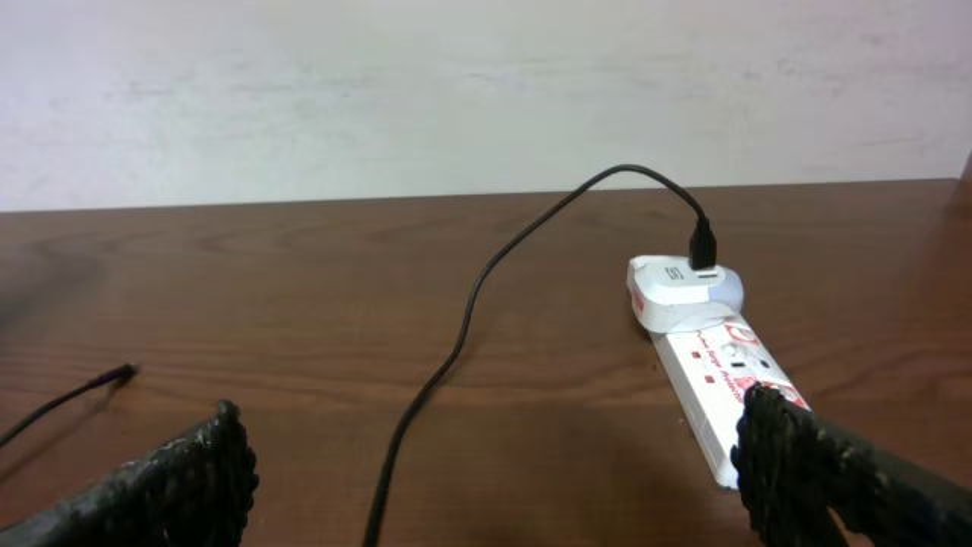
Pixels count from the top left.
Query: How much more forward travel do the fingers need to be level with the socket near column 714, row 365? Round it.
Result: ~7 inches.
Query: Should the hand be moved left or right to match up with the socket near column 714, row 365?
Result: Right.
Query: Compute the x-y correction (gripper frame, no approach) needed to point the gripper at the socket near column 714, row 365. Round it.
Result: 6 inches right, 4 inches down.
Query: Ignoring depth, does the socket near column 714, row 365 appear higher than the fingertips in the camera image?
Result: Yes.
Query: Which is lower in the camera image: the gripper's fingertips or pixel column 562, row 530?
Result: Pixel column 562, row 530.
